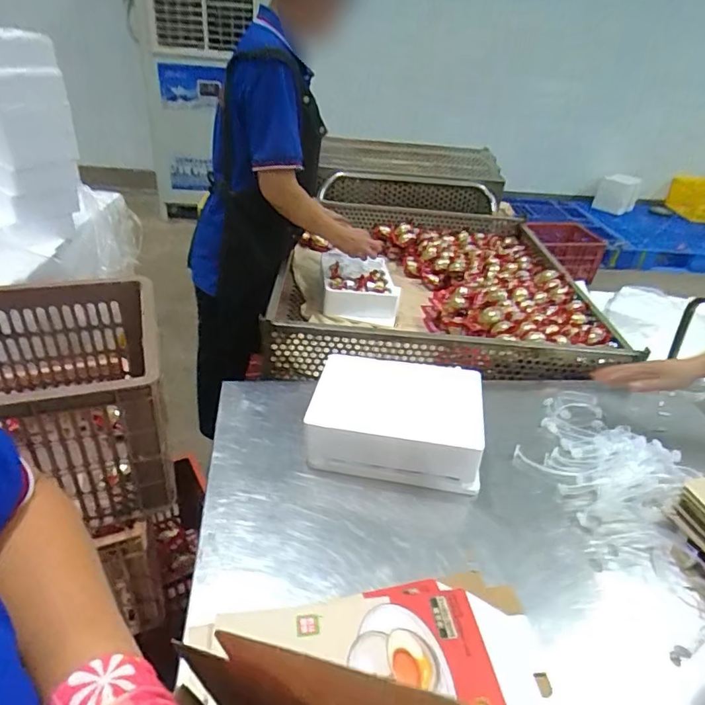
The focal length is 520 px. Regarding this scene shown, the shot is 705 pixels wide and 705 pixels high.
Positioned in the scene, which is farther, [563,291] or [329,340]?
[563,291]

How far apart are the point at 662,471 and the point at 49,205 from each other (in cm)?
180.0

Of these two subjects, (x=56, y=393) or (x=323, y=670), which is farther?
(x=56, y=393)

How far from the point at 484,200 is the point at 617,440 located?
1.34 m

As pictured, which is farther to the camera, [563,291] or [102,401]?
[563,291]

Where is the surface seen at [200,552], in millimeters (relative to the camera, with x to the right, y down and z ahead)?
(-197, 260, 671)

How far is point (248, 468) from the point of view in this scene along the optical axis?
31.10 inches

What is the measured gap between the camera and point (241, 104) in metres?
1.09

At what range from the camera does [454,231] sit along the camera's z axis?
183.8 cm

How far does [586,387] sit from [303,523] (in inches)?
26.09

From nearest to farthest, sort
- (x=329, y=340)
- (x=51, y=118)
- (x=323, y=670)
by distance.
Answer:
(x=323, y=670)
(x=329, y=340)
(x=51, y=118)

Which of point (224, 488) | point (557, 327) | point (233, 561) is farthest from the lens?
point (557, 327)

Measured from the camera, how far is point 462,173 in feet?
6.87

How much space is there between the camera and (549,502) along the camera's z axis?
0.78 meters

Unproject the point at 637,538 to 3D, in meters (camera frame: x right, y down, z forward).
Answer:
(0.401, 0.262, 0.725)

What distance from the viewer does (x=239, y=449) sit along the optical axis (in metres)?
0.82

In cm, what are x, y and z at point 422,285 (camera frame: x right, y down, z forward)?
(22.6, -21.5, 165.5)

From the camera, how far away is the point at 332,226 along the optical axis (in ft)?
4.32

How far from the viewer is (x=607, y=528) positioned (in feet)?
2.42

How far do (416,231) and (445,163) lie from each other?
0.54m

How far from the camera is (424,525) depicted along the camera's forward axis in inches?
28.78

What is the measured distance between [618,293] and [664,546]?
1.64 metres

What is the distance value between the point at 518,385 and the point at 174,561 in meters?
0.85
